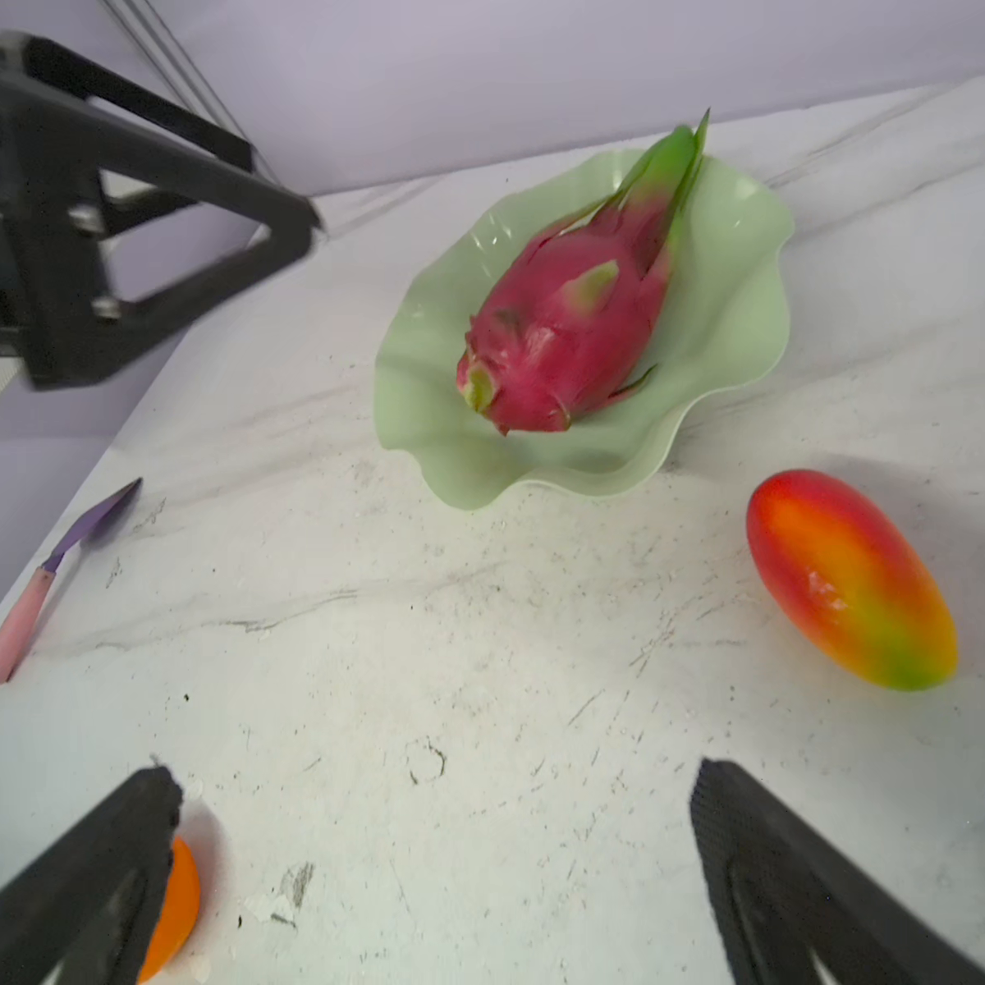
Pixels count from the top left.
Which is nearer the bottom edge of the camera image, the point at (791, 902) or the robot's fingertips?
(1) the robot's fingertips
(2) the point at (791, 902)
(2)
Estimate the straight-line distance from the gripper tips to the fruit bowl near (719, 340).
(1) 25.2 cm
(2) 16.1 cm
(1)
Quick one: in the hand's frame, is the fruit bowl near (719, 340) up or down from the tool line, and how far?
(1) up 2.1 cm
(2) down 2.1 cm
(1)
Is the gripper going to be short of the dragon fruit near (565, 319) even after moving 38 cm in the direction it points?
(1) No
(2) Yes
(1)
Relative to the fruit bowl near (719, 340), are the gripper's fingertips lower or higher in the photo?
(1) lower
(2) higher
(1)
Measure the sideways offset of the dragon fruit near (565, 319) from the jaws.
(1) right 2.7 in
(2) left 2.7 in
(1)
